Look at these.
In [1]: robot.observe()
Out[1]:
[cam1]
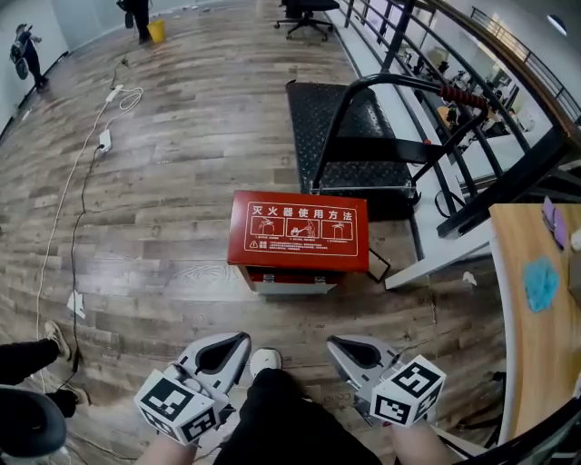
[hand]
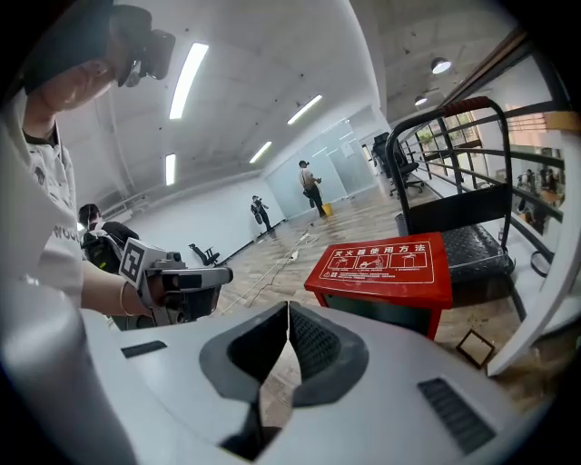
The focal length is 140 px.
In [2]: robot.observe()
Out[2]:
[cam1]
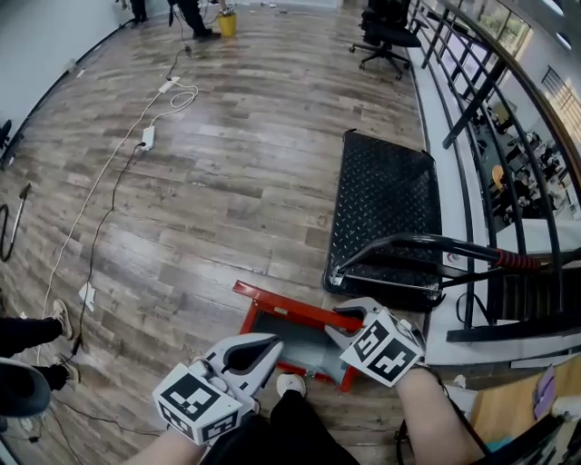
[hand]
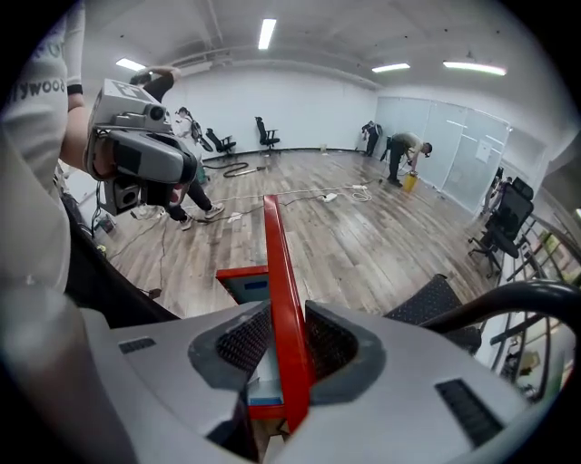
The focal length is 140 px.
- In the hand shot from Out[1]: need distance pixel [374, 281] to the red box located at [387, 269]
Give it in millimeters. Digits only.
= 42
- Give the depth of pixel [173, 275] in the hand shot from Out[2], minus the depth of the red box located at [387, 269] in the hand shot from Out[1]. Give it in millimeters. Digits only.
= 620
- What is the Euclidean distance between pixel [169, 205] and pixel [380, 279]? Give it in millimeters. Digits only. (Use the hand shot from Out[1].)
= 5571
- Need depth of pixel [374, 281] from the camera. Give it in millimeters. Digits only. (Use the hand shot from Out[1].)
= 276
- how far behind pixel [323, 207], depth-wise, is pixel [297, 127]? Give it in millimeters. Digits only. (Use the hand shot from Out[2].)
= 2261
